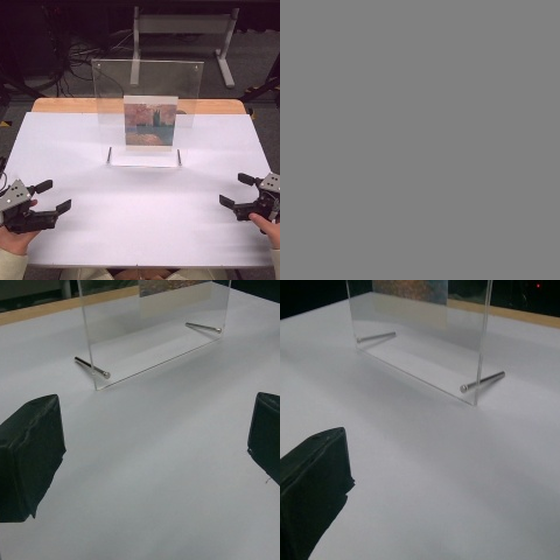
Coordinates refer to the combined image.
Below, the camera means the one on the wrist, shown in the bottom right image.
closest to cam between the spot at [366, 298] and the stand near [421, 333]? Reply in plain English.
The stand near [421, 333] is the nearer one.
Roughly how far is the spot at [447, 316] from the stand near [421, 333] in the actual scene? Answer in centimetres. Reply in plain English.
Close to 4.7cm.
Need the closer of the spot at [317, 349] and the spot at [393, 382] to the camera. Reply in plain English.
It's the spot at [393, 382].
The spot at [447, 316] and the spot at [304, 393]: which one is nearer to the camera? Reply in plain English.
Looks like the spot at [447, 316].
